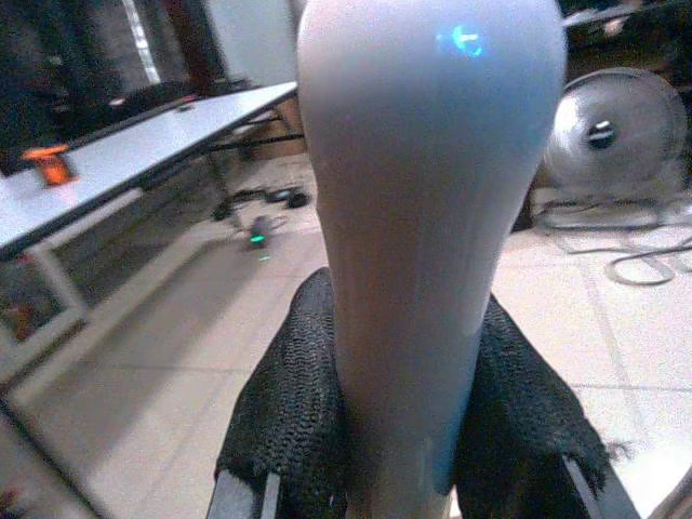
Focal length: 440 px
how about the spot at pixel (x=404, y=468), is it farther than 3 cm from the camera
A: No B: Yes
B: Yes
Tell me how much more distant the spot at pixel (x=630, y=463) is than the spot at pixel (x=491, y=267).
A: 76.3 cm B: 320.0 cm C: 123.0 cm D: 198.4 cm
A: 76.3 cm
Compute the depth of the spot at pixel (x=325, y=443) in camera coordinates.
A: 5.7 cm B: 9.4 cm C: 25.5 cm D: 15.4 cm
A: 5.7 cm
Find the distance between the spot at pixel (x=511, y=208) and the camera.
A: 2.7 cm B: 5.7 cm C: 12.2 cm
B: 5.7 cm
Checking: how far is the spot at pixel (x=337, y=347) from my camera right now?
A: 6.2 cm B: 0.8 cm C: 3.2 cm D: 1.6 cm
A: 6.2 cm
